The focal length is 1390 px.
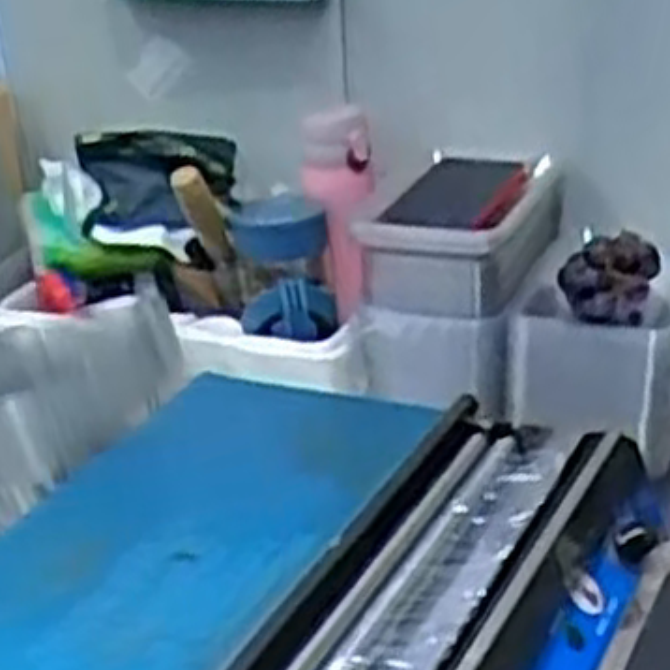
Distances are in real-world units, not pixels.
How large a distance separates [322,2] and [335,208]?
0.171 metres

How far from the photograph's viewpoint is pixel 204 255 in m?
1.152

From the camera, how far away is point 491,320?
1.061 meters

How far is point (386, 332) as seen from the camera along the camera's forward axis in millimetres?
1073

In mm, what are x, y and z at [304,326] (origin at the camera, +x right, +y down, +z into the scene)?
(-25, -6, 1133)

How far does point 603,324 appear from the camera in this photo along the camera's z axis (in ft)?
3.397

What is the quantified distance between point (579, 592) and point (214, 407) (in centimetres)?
24.5

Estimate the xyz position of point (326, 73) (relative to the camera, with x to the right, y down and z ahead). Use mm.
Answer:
(-7, -224, 1233)

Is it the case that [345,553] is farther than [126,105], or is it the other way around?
[126,105]

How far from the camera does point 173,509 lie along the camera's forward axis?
0.725m

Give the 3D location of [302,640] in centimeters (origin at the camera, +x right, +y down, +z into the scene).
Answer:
(-1.5, 13.5, 60.5)

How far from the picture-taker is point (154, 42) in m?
1.199

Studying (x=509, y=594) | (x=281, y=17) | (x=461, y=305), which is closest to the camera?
(x=509, y=594)

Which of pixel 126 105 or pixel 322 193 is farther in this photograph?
pixel 126 105

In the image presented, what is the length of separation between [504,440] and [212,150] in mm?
511

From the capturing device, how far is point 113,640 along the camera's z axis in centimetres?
61.6

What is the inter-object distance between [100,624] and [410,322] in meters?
0.488

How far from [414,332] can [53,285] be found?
1.096 feet

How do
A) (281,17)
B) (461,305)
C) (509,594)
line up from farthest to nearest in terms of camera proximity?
(281,17)
(461,305)
(509,594)

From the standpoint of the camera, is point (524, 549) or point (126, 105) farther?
point (126, 105)

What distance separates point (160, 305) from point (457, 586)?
518mm

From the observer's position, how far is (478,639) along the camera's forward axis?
583 mm

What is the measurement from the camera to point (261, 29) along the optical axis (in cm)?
119.7
